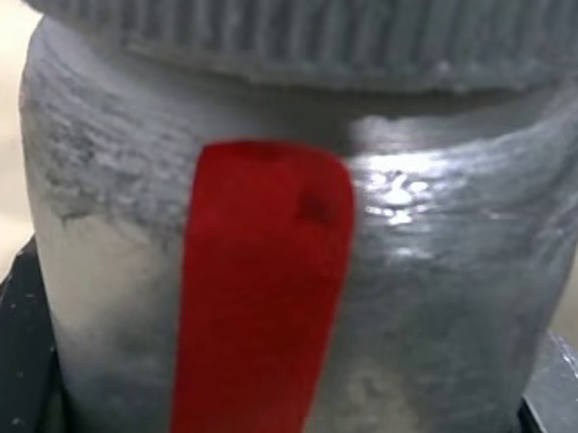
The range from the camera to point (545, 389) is three inches.
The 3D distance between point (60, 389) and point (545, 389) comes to two inches.
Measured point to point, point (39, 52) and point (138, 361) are one inch apart.
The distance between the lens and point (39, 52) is two inches.
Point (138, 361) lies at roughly two inches from the camera.
